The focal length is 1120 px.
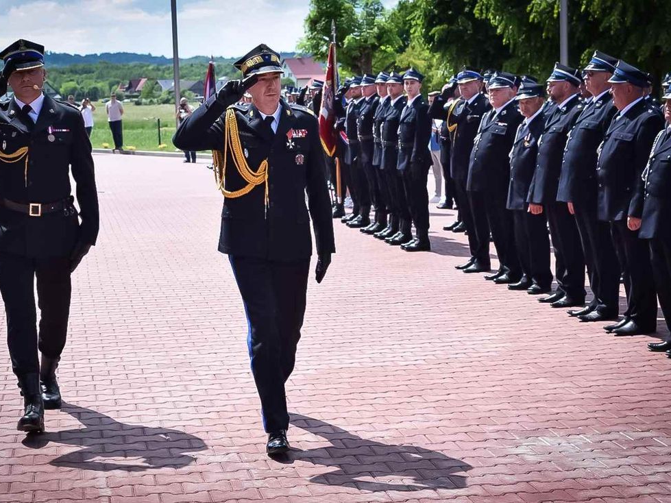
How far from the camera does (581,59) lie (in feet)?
66.6

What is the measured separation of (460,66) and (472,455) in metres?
21.6

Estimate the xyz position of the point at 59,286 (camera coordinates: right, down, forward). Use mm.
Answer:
(-1683, 211, 6782)

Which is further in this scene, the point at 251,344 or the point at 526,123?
the point at 526,123

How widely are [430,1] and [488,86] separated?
15200mm

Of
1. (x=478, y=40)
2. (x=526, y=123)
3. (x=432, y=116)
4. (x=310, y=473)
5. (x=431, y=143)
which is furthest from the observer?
(x=478, y=40)

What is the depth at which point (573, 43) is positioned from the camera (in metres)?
21.0

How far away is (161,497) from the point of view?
5.33 meters

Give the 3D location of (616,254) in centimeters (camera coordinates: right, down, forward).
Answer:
(240, 3, 960)

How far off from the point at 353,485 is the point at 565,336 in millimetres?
3887

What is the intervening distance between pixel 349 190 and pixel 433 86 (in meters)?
22.0

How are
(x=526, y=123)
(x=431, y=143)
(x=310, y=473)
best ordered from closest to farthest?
1. (x=310, y=473)
2. (x=526, y=123)
3. (x=431, y=143)

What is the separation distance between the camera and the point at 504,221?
11.6 metres

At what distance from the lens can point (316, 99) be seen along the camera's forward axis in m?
19.1

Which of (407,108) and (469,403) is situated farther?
(407,108)

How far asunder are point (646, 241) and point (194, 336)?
12.2 feet

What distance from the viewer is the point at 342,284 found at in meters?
11.7

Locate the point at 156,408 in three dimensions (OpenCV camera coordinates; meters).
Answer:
(-1.12, 0.98, 7.00)

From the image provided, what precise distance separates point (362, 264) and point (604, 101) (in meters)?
4.35

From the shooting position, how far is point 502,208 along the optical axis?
38.0 feet

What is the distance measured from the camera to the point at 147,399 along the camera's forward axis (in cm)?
721

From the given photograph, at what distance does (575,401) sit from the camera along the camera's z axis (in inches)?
276

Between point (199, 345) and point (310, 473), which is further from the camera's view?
point (199, 345)
